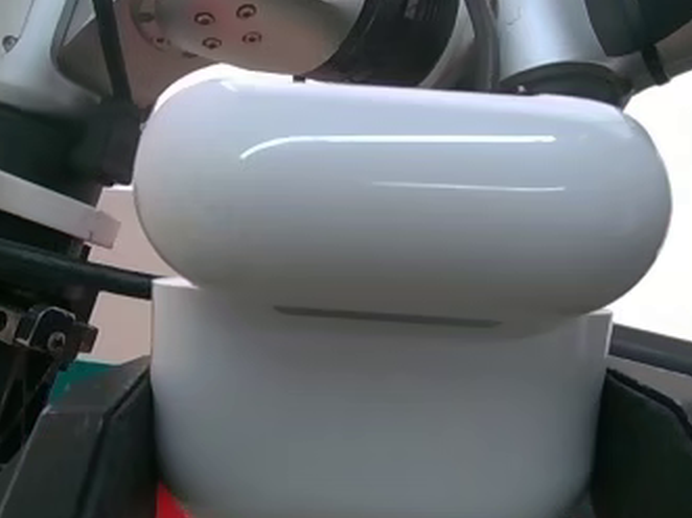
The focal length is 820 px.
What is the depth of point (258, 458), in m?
0.088
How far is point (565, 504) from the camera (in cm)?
8.7
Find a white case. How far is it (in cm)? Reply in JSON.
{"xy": [383, 339], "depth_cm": 8.4}
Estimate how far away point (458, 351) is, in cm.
8.4
